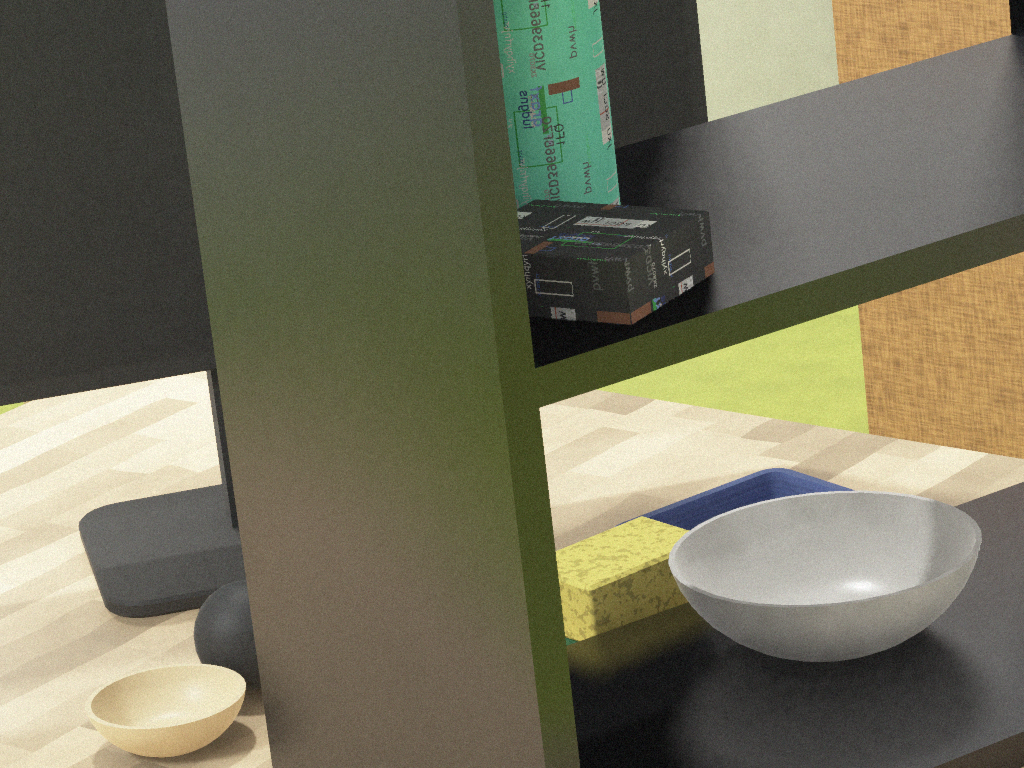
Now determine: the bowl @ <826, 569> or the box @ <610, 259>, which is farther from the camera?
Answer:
The bowl, I'd say.
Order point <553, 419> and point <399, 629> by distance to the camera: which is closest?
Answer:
Point <399, 629>, it seems.
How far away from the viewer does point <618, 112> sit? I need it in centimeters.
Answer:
It's roughly 227 centimetres from the lens.
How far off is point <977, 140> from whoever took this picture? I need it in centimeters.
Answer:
Close to 196 centimetres.
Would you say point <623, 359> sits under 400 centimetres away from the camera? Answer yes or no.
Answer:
yes
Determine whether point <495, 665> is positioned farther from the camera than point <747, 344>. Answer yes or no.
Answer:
no
